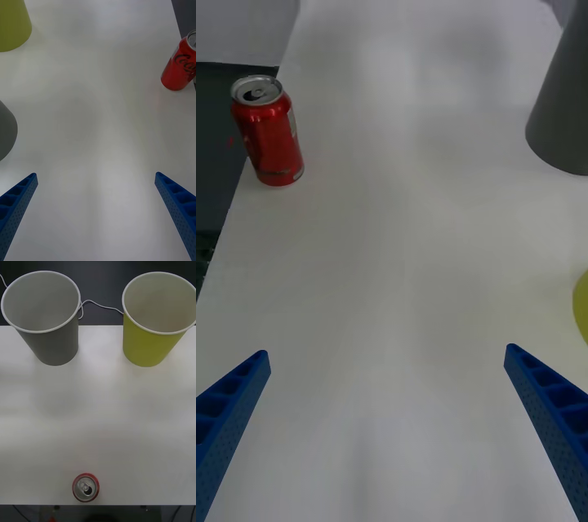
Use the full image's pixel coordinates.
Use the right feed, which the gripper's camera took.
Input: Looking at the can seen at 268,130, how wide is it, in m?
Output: 0.065 metres
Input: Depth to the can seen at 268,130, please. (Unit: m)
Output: 0.358 metres
